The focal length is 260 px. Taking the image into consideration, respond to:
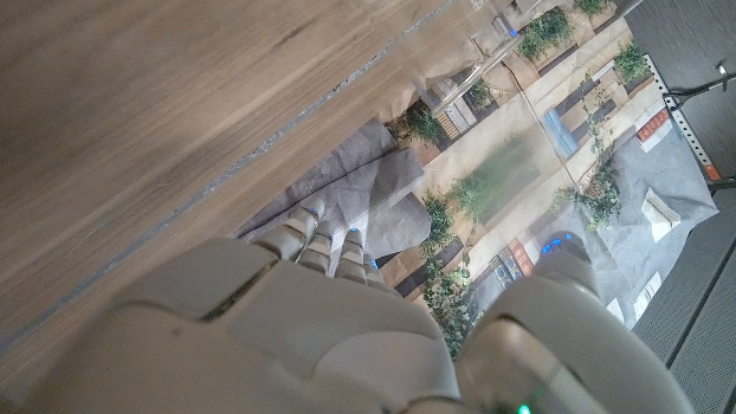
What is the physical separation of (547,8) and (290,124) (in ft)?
2.760

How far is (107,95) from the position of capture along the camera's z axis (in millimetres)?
118

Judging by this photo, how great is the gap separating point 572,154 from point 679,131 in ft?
1.538

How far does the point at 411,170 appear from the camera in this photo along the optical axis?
0.573 m

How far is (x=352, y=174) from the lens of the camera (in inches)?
22.12

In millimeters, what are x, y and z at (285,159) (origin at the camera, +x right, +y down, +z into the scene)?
(-112, -60, 367)

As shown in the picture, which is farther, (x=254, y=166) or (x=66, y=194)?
(x=254, y=166)

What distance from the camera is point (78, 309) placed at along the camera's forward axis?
0.274 meters

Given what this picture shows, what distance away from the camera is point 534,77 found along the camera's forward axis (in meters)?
0.670

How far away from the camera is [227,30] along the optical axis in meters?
0.135

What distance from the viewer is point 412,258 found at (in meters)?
0.552

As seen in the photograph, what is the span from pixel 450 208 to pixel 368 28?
0.414 metres

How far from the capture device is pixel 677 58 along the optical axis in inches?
56.09

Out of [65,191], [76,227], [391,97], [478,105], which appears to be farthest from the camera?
[478,105]

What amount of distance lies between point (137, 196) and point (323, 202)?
1.137 ft

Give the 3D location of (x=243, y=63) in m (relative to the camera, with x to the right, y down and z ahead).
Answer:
(-0.073, -0.078, 0.160)

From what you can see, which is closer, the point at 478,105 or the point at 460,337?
the point at 460,337
